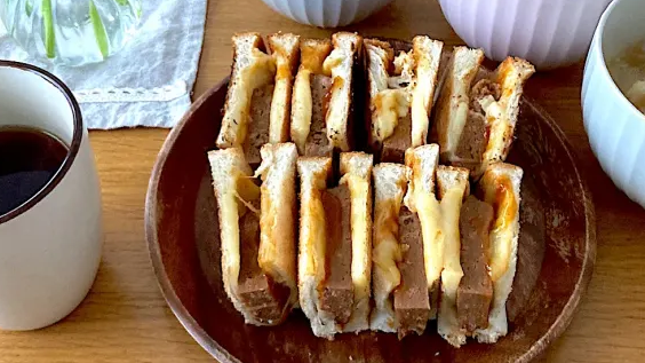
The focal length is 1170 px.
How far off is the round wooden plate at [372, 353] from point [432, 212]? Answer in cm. The distance of point [432, 212] from the round wooden plate at [372, 353] is about 6.2 cm.
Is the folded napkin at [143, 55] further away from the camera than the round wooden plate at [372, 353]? Yes
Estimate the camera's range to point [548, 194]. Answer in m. The camera is separated from point [548, 194] by 0.524 m.
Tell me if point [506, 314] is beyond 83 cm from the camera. No
